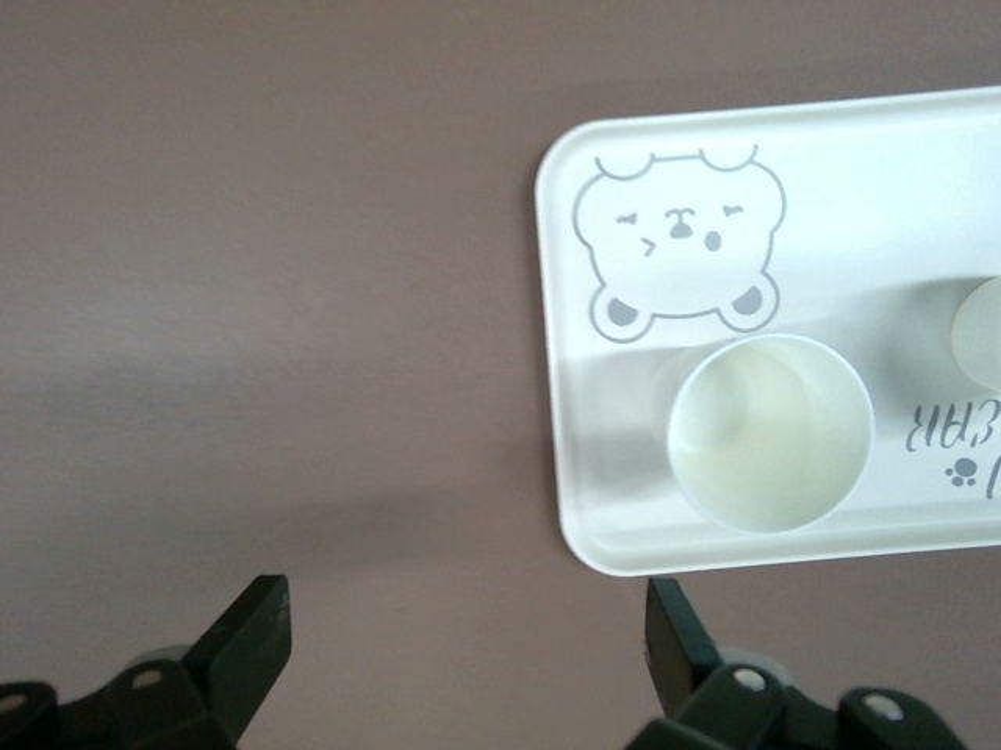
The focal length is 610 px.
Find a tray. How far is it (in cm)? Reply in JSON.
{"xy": [842, 219], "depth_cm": 29.3}
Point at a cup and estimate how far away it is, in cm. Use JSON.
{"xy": [767, 430], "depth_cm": 30.2}
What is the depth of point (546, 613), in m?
0.319
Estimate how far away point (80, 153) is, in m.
0.294
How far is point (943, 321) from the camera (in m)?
0.299
